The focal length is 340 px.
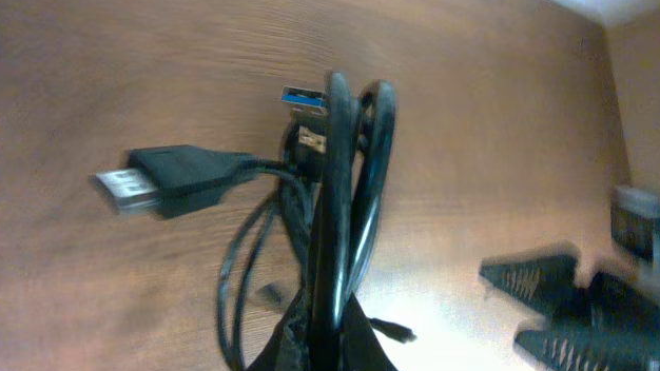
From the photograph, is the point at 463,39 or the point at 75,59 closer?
the point at 75,59

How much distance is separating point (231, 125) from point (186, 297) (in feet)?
0.514

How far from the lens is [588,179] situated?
2.144ft

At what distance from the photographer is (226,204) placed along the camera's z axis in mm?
310

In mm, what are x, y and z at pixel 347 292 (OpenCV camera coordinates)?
(4, 24, 77)

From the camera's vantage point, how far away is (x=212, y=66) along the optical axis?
1.061 ft

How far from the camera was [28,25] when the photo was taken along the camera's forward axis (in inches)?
10.20

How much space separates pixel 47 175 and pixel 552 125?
2.371 ft

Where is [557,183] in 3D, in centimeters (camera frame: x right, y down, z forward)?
(39.9, -0.3, 59.2)

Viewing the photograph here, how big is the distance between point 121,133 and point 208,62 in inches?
3.99

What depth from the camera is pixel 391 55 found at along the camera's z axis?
0.442 m

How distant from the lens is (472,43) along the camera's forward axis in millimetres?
534

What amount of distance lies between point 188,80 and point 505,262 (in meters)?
0.321

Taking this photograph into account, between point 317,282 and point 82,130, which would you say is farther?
point 82,130

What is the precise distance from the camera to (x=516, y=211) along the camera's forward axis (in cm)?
52.1

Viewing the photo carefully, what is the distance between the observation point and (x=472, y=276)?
45.3 cm

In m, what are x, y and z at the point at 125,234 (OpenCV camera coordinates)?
(-0.160, 0.039, 0.269)

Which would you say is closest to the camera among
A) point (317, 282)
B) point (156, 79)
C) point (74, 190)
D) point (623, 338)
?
point (317, 282)

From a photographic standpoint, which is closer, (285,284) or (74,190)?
(74,190)

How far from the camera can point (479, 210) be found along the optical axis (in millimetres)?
479

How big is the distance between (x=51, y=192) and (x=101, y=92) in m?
0.087

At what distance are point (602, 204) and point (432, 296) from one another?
19.41 inches

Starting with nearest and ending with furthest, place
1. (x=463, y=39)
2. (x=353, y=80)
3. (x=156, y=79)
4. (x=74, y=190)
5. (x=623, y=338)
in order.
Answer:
(x=623, y=338), (x=74, y=190), (x=156, y=79), (x=353, y=80), (x=463, y=39)
